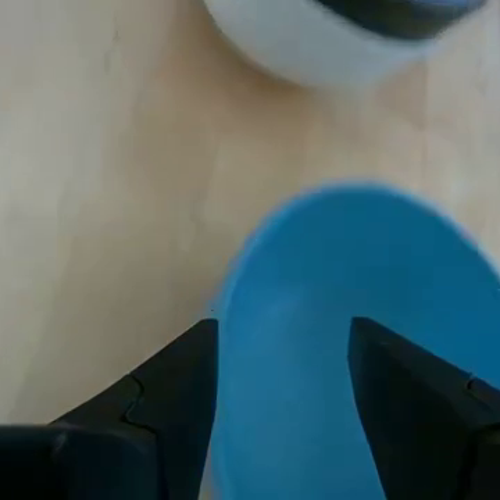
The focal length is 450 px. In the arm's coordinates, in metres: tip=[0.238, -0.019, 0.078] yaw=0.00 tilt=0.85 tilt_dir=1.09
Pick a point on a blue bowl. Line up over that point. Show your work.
Blue bowl: at (354, 254)
Going straight down, the gripper lands at: (157, 375)
Error right in the picture ≈ 0.074 m
Error up in the picture ≈ 0.053 m
Picture right, in the arm's axes = (cos(yaw), sin(yaw)) = (cos(0.00), sin(0.00)) = (1.000, 0.000)
Picture up, in the arm's axes = (-sin(yaw), cos(yaw)) = (0.000, 1.000)
Move = error right × picture right + error up × picture up = 0.074 × (1.000, 0.000) + 0.053 × (0.000, 1.000) = (0.074, 0.053) m
New position = tip + move = (0.238, -0.019) + (0.074, 0.053) = (0.312, 0.034) m
Length of the move = √(0.074² + 0.053²) = 0.091 m
Lined up to begin with (within 0.02 m)? 0.091 ≥ 0.02, so no
